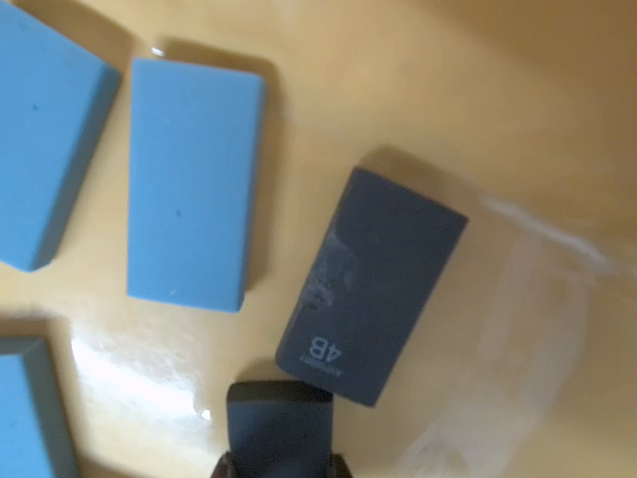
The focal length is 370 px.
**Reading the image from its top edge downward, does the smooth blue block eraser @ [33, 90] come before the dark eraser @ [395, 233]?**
yes

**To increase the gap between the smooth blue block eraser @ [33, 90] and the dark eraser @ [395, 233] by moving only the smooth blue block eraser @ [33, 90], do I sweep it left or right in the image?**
left

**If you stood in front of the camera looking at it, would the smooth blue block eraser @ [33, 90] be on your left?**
no

